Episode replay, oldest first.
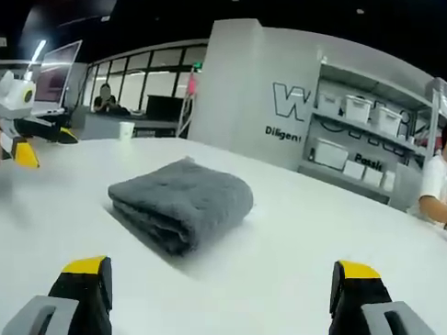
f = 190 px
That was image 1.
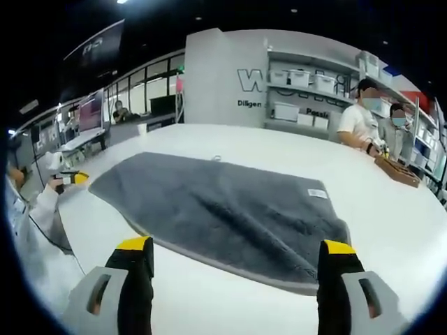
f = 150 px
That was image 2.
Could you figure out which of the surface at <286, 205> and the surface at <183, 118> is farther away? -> The surface at <183, 118>.
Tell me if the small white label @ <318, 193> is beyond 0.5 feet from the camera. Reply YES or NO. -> YES.
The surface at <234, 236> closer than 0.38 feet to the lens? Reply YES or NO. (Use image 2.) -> NO.
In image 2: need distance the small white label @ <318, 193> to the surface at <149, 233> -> 1.3 feet.
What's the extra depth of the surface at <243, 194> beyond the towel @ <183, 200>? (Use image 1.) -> 0.2 feet.
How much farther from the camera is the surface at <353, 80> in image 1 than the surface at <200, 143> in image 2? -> 3.4 feet.
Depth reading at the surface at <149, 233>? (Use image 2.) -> 0.7 feet.
